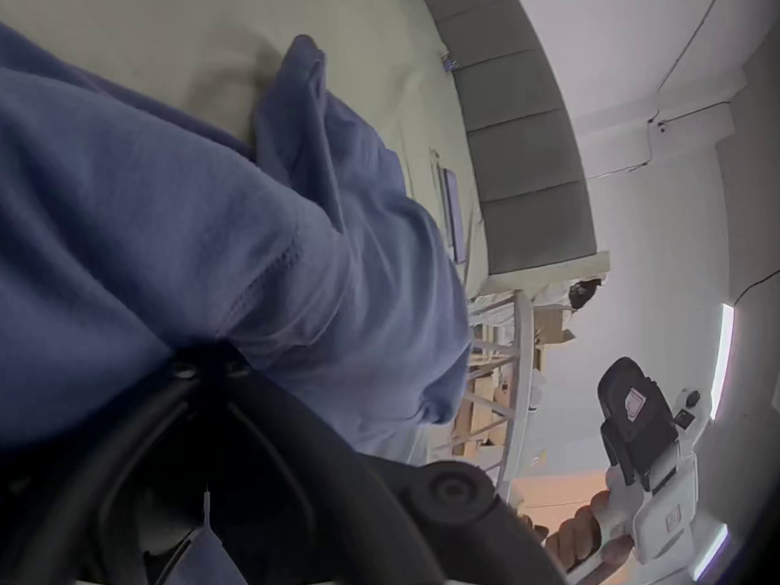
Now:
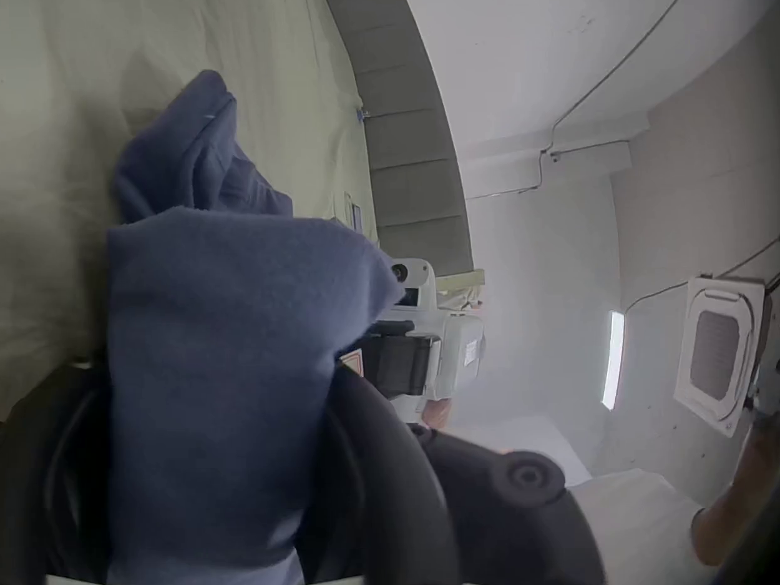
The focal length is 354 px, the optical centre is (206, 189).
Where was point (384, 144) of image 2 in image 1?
[479, 99]
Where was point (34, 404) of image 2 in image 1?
on the gripper
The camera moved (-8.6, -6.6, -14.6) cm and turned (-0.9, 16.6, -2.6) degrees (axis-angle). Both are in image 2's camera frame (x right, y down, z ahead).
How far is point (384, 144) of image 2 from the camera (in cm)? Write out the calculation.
Same point in image 1: (479, 99)
Lens distortion: too large to triangulate
Estimated depth ≈ 95.6 cm
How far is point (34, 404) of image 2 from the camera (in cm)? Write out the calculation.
Same point in image 1: it moves with the camera, so can't triangulate
Estimated depth ≈ 6.6 cm
